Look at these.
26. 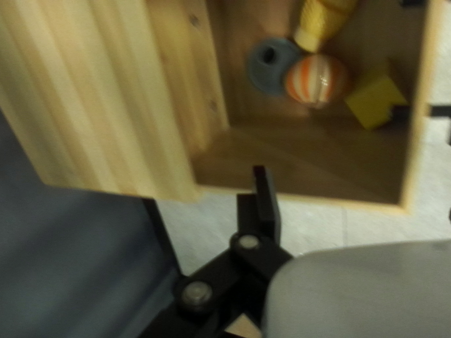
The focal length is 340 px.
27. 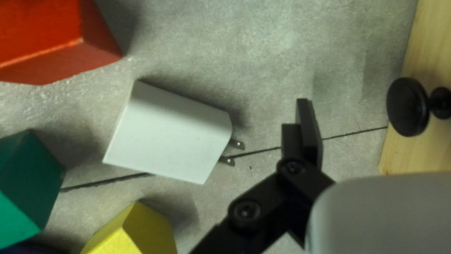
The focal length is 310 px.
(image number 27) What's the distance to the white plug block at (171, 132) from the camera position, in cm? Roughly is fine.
Roughly 15 centimeters.
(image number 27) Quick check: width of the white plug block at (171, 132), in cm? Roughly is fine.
About 5 centimeters across.
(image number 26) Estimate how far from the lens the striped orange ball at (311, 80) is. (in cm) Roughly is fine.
About 31 centimeters from the camera.
